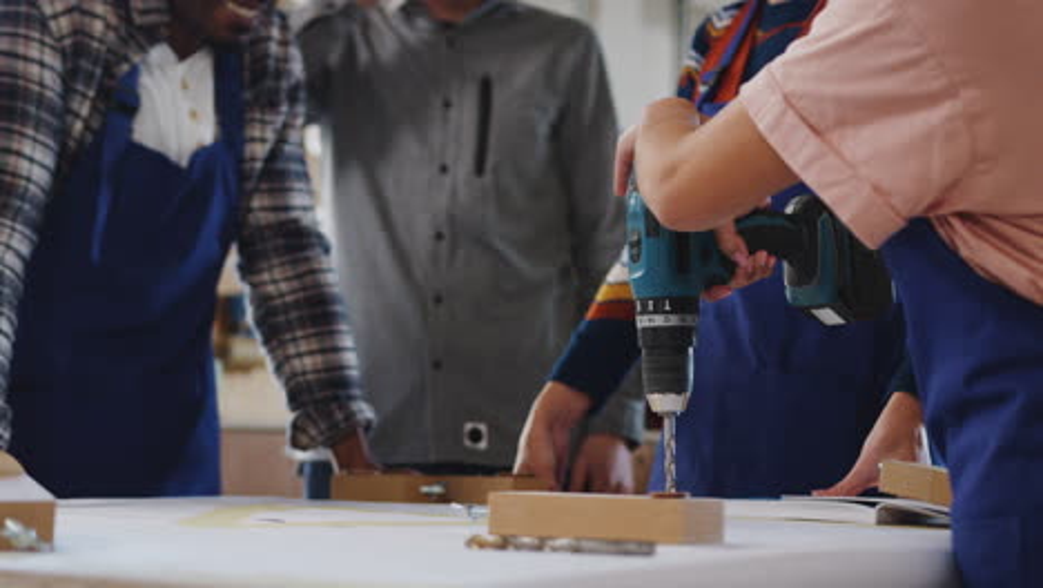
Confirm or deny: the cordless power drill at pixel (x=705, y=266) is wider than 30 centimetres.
No
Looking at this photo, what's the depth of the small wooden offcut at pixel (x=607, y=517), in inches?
55.1 inches
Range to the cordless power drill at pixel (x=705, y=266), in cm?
182.4 centimetres
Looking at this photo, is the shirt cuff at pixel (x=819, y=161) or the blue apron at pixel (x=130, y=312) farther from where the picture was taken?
The blue apron
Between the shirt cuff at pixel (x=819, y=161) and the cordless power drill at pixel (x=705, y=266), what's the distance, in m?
0.290 metres
